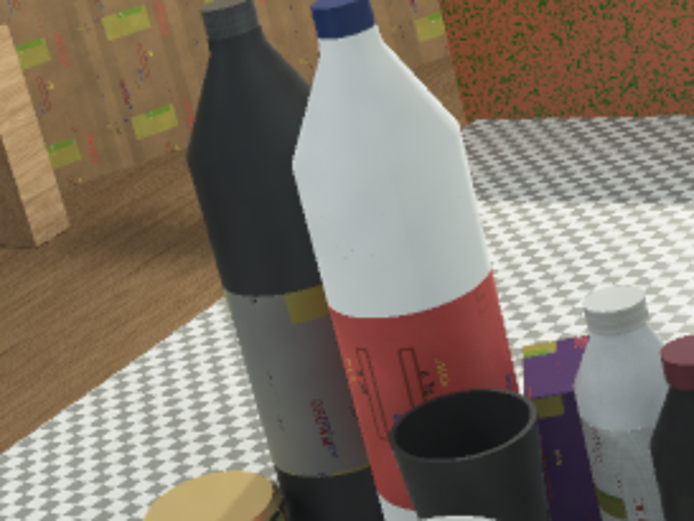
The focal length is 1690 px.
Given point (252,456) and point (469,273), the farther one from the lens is point (252,456).
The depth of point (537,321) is 119.2 centimetres.
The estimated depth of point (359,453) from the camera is 96.2 centimetres.
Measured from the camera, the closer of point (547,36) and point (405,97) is point (405,97).
